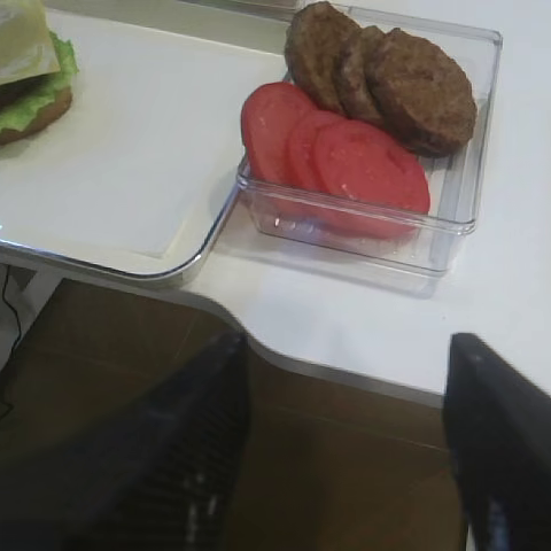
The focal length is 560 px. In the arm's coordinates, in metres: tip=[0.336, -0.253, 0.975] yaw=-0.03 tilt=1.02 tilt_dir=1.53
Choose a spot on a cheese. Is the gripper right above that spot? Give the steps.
Cheese: at (17, 48)
Spot straight below the gripper: (343, 529)
Offset right in the image: about -0.202 m
Offset up in the image: about 0.258 m
Image right, in the arm's axes = (cos(yaw), sin(yaw)) = (cos(-0.03), sin(-0.03)) = (1.000, -0.030)
Image up, in the arm's axes = (-sin(yaw), cos(yaw)) = (0.030, 1.000)
Move = offset right * image right + offset up * image up = -0.202 * (1.000, -0.030) + 0.258 * (0.030, 1.000) = (-0.194, 0.264) m
Target = tip + move = (0.336, -0.253) + (-0.194, 0.264) = (0.142, 0.011) m
Distance to move = sqrt((-0.194)^2 + 0.264^2) = 0.328 m
Lined up (within 0.02 m)? 0.328 >= 0.02, so no
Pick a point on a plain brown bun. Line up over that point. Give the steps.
Plain brown bun: at (57, 108)
Spot straight below the gripper: (343, 529)
Offset right in the image: about -0.192 m
Offset up in the image: about 0.254 m
Image right, in the arm's axes = (cos(yaw), sin(yaw)) = (cos(-0.03), sin(-0.03)) = (1.000, -0.030)
Image up, in the arm's axes = (-sin(yaw), cos(yaw)) = (0.030, 1.000)
Move = offset right * image right + offset up * image up = -0.192 * (1.000, -0.030) + 0.254 * (0.030, 1.000) = (-0.184, 0.260) m
Target = tip + move = (0.336, -0.253) + (-0.184, 0.260) = (0.152, 0.007) m
Distance to move = sqrt((-0.184)^2 + 0.260^2) = 0.319 m
Lined up before moving (within 0.02 m)? 0.319 >= 0.02, so no
